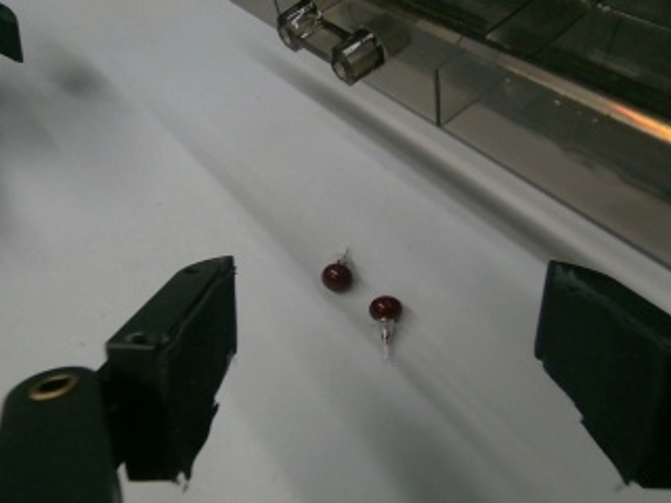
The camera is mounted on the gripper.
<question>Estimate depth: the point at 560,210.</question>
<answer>17.6 centimetres</answer>
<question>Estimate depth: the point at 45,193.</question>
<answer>23.0 centimetres</answer>
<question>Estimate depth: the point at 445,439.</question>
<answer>13.6 centimetres</answer>
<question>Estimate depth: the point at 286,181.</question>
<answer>20.8 centimetres</answer>
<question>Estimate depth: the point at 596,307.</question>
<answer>7.8 centimetres</answer>
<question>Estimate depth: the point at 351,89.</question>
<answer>23.9 centimetres</answer>
